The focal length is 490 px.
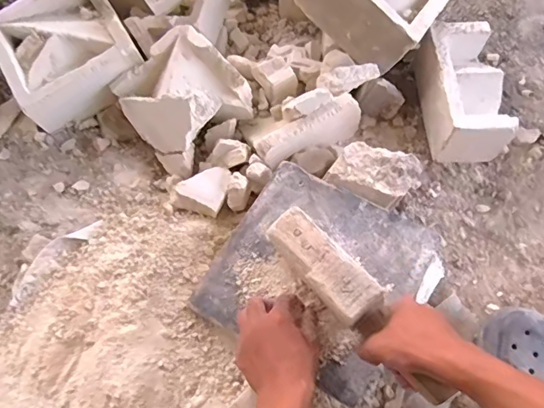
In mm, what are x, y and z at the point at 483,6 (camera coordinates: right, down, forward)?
(381, -356, 881)

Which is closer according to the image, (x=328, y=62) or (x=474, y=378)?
(x=474, y=378)

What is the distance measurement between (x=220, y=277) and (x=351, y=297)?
197mm

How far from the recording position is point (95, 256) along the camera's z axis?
669mm

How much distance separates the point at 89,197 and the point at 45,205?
69mm

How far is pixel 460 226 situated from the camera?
0.733 m

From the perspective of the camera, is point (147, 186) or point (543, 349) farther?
point (147, 186)

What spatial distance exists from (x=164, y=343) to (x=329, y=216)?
269 millimetres

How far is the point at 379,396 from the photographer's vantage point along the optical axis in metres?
0.613

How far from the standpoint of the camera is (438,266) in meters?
0.684

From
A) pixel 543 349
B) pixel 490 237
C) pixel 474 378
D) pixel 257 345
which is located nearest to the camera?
pixel 474 378

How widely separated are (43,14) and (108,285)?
0.482m

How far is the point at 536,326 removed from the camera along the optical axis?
59.1 centimetres

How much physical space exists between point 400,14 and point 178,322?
0.544 metres

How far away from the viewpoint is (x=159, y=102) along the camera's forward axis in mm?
730

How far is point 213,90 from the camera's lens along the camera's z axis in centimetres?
74.0

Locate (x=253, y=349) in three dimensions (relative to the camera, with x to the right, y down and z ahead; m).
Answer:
(-0.020, 0.155, 0.520)

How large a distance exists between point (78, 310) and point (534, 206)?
26.25 inches

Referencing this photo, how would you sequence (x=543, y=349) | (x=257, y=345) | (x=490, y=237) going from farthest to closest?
(x=490, y=237) → (x=543, y=349) → (x=257, y=345)

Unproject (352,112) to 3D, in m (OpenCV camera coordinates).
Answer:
(0.122, -0.139, 0.747)

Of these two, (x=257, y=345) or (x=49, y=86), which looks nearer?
(x=257, y=345)

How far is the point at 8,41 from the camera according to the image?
0.795 metres

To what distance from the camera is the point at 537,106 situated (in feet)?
2.652
